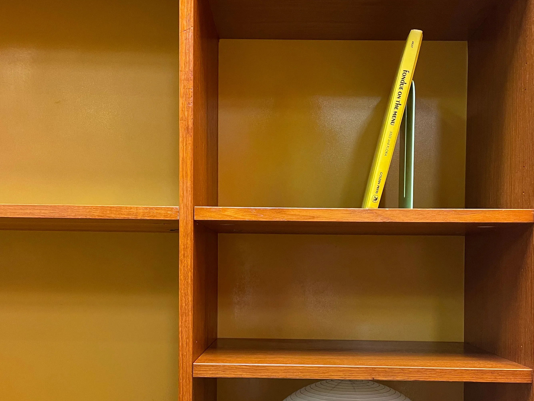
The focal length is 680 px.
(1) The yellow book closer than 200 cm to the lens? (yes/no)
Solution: yes
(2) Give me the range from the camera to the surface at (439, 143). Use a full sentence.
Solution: As far as I can tell, the surface at (439, 143) is 100.6 cm from the camera.
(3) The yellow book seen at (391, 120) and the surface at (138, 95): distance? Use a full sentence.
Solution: The estimated distance from the surface at (138, 95) to the yellow book seen at (391, 120) is 40.3 cm.
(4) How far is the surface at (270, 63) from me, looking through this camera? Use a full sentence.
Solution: The surface at (270, 63) lies at roughly 101.2 cm from the camera.
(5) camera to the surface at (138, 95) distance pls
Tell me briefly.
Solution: The scene depth at the surface at (138, 95) is 101.6 cm.
